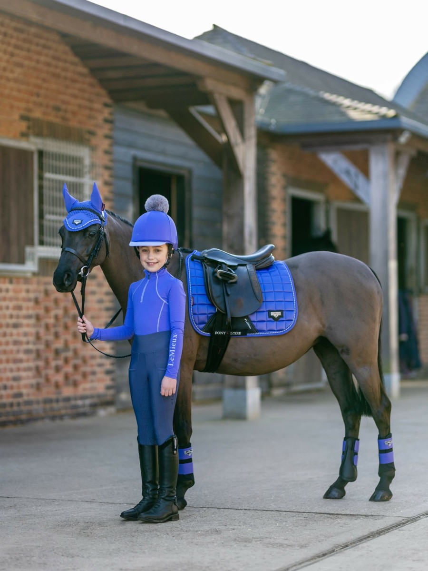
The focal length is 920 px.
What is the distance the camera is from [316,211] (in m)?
15.5

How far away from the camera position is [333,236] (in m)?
15.6

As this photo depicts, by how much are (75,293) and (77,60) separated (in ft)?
8.94

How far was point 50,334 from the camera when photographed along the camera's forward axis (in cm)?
1018

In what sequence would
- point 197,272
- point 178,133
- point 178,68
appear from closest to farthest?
point 197,272 → point 178,68 → point 178,133

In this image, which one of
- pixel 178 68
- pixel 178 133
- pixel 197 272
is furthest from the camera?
pixel 178 133

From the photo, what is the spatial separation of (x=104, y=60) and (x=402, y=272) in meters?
9.78

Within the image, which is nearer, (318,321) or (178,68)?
(318,321)

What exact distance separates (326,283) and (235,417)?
472cm

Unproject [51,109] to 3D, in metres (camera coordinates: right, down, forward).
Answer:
(-1.83, -1.98, 10.32)

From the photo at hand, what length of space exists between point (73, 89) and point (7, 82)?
1086 millimetres

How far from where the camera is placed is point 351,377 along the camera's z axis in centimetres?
609

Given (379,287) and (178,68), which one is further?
(178,68)

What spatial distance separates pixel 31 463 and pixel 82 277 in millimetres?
2676

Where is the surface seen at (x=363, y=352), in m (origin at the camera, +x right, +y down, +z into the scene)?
(0.95, 0.43, 5.85)

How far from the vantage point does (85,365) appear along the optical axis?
10.7m

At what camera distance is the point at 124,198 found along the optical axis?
11523mm

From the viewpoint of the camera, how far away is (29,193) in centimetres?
991

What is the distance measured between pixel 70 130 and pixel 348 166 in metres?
5.10

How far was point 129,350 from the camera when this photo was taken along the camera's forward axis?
11344 millimetres

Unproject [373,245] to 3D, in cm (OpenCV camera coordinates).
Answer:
(224, -56, 1290)

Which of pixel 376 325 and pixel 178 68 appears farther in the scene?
pixel 178 68

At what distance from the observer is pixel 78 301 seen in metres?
10.5
